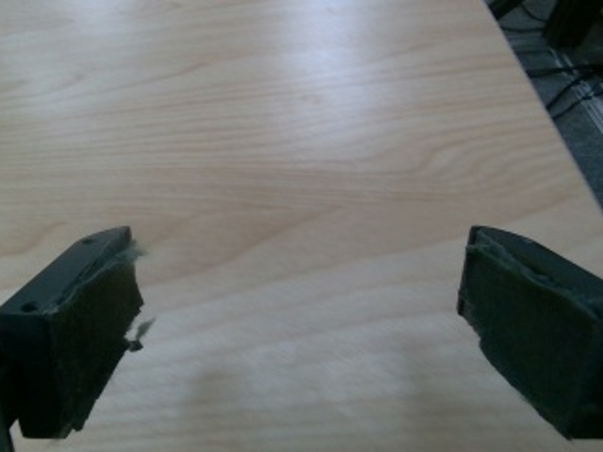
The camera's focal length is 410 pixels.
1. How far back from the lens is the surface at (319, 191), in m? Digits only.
0.159
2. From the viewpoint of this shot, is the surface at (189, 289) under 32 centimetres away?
Yes.
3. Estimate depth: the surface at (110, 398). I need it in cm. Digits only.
11.7
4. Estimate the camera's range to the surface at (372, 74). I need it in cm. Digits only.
19.8
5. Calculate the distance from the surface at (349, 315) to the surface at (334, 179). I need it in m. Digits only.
0.056
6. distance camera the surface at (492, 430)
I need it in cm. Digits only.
11.2
